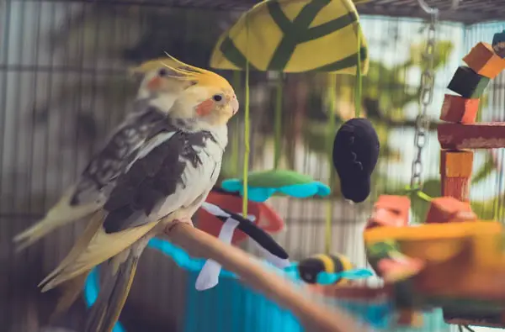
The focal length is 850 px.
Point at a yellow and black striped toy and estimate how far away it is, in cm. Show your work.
Location: (325, 266)
Endpoints: (298, 270), (353, 266)
Size in the image = √((353 - 298)² + (270 - 266)²) = 55 px
Real size ≈ 6.2 cm
Depth = focal length × real size / size in the image = 850 × 6.2 / 55 = 95.8 cm
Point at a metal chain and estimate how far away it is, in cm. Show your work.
Location: (424, 99)
Endpoints: (416, 188), (434, 10)
Size in the image = √((434 - 416)² + (188 - 10)²) = 179 px
Real size ≈ 21.1 cm
Depth = focal length × real size / size in the image = 850 × 21.1 / 179 = 100.2 cm
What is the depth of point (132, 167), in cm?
94.5
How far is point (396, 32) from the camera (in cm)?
128.2
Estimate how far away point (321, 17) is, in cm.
94.8
